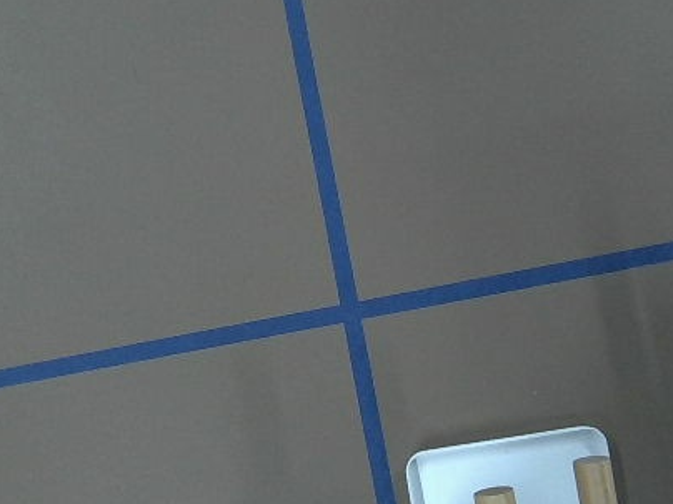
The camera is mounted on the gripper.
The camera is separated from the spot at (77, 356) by 0.434 m.
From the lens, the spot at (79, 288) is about 0.438 m away.
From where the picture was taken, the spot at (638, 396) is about 0.402 m away.
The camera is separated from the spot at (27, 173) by 0.448 m.
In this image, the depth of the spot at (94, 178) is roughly 0.444 m.
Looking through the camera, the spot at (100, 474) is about 0.426 m away.
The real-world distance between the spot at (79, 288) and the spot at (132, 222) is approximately 0.048 m.
